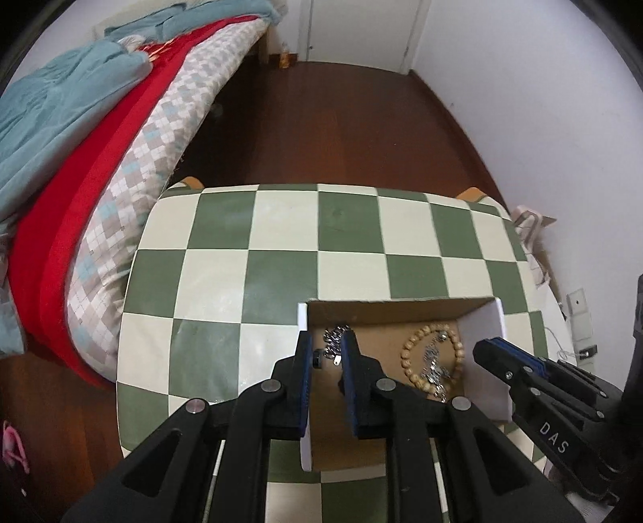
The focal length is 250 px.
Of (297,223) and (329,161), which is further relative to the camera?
(329,161)

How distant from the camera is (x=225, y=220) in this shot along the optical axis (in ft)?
0.890

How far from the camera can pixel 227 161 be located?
899 millimetres

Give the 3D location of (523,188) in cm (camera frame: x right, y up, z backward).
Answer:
(86.3, 36.4, -75.6)

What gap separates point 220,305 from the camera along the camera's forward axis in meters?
0.233

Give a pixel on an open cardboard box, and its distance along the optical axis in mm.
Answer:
(402, 305), 190 mm

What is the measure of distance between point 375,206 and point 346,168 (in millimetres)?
728

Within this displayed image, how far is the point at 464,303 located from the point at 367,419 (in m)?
0.175

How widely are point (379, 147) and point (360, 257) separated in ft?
3.226

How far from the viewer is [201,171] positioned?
0.867 meters

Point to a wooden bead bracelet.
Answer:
[413,342]

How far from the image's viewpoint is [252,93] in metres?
1.159

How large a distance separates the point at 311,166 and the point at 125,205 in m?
0.776

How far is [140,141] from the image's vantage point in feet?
1.003

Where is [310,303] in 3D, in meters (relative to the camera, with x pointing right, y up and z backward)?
(-0.009, -0.022, -0.173)

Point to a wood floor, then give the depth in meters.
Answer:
[341,121], 1.092 meters

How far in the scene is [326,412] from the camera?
20.3cm

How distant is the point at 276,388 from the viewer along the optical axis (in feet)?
0.242

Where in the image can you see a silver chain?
(333, 342)

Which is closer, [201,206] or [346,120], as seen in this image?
[201,206]

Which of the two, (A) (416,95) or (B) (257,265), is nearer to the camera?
(B) (257,265)
